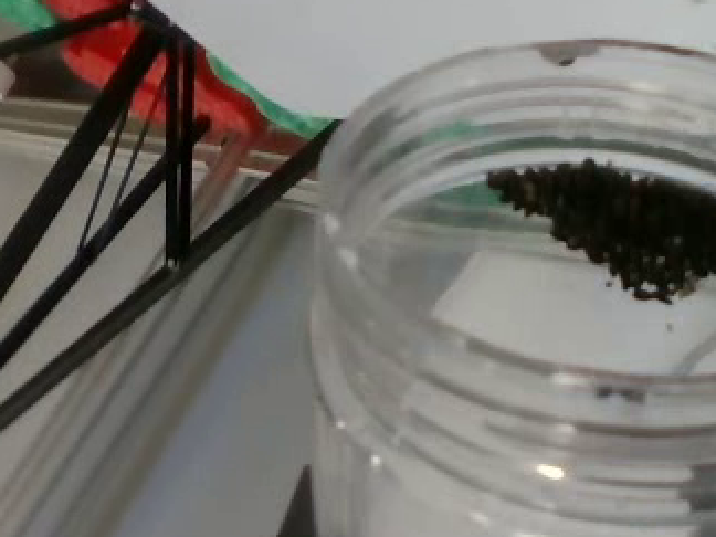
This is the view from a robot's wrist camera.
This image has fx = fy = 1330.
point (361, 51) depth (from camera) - 68.2 cm.
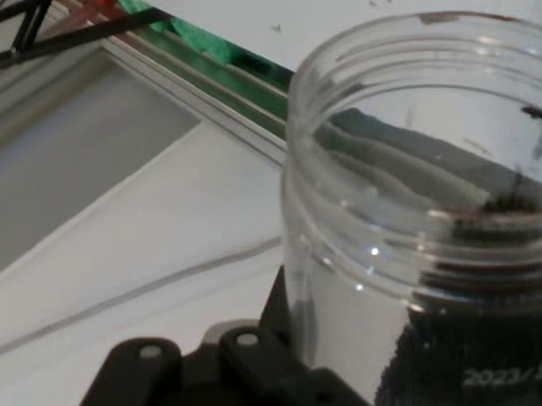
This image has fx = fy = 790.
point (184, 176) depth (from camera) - 86.6 cm.
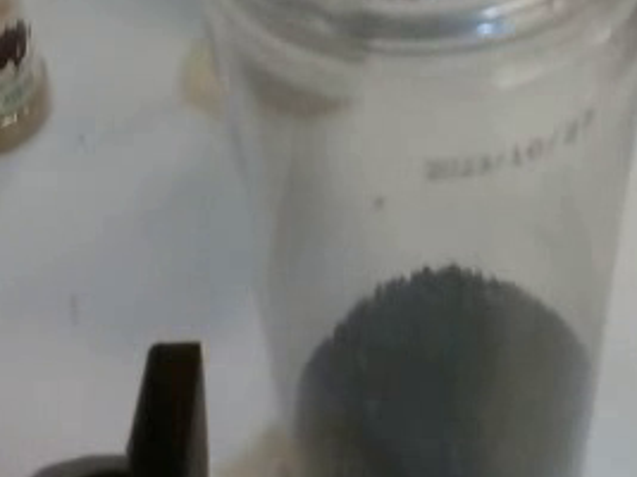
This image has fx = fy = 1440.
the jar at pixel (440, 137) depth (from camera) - 18.4 cm.
